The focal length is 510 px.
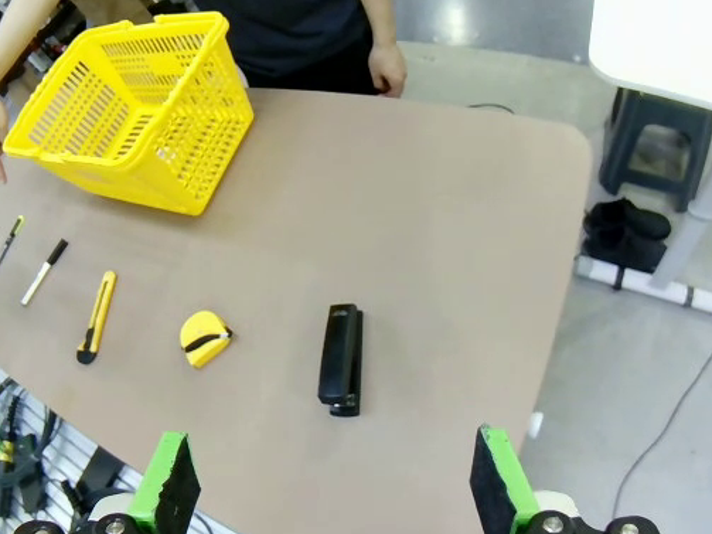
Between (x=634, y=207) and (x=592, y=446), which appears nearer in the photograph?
(x=592, y=446)

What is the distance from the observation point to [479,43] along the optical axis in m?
1.95

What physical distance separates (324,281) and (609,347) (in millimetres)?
1086

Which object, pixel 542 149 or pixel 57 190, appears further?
pixel 57 190

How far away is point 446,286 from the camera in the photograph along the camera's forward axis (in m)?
0.57

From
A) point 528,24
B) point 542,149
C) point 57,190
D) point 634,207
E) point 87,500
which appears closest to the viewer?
point 542,149

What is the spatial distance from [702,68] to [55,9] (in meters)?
3.15

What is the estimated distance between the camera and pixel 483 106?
1.80 metres

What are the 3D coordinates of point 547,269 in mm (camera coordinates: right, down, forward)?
(212, 2, 543)

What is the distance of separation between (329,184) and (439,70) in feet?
4.86

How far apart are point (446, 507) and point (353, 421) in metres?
0.14

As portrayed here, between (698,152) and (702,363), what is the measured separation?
1.976 feet

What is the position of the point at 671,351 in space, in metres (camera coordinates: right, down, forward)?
(0.919, 0.236, 1.284)

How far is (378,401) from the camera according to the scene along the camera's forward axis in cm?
53.4

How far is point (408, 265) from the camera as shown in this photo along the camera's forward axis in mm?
591

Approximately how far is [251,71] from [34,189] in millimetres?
508

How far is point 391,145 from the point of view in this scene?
26.39 inches

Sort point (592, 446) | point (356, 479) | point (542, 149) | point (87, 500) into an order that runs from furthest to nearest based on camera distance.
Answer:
point (592, 446)
point (87, 500)
point (542, 149)
point (356, 479)

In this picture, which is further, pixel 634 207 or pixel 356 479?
pixel 634 207

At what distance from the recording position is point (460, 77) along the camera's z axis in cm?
189.0

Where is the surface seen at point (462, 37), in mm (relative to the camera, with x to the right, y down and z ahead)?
(452, -960, 1983)

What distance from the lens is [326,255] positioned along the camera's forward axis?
0.63 metres

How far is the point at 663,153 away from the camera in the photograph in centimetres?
149.0
